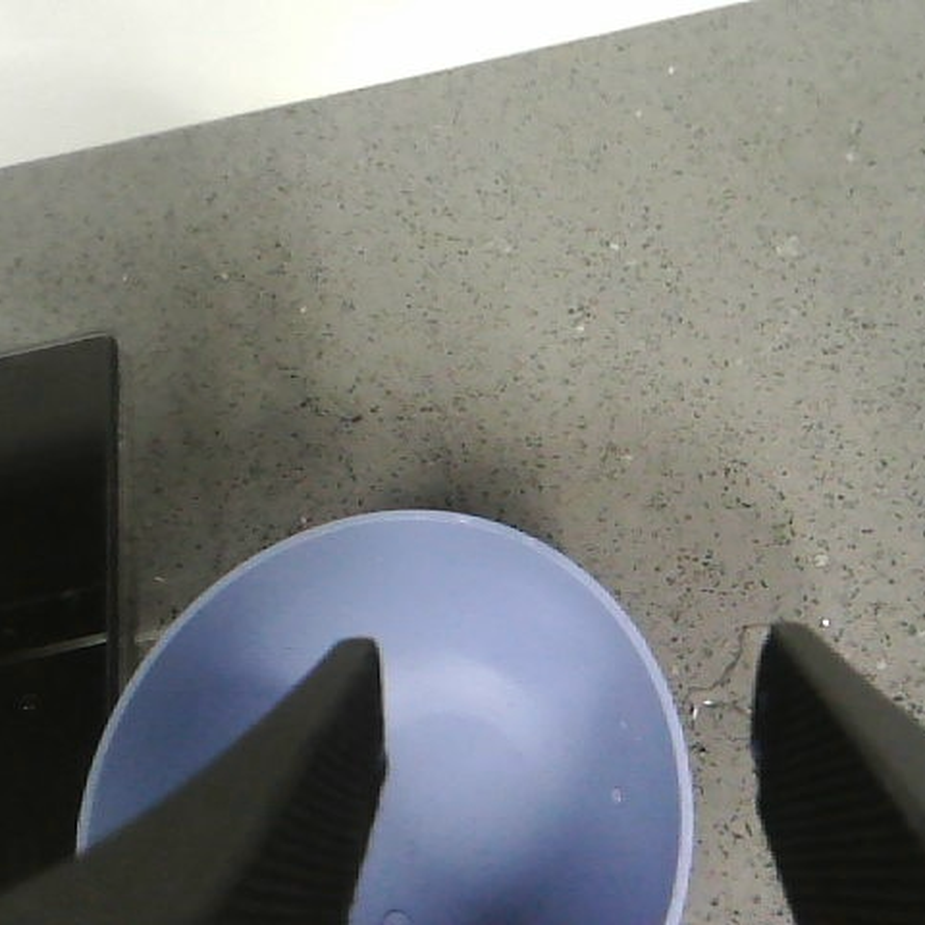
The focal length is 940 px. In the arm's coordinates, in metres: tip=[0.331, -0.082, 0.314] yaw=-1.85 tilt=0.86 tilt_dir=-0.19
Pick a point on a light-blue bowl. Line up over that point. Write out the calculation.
Light-blue bowl: pixel (513, 636)
Going straight down, the gripper lands at: (642, 831)
Gap right in the picture ≈ -0.040 m
Gap up in the picture ≈ 0.063 m
Picture right, in the arm's axes = (cos(yaw), sin(yaw)) = (cos(-1.85), sin(-1.85)) = (-0.276, -0.961)
Picture up, in the arm's axes = (-sin(yaw), cos(yaw)) = (0.961, -0.276)
Move = gap right · picture right + gap up · picture up = -0.040 · (-0.276, -0.961) + 0.063 · (0.961, -0.276) = (0.072, 0.021) m
Target = tip + move = (0.331, -0.082) + (0.072, 0.021) = (0.403, -0.061) m
Distance to move = √(0.072² + 0.021²) = 0.075 m
Lined up before the move (within 0.02 m)? 0.075 ≥ 0.02, so no
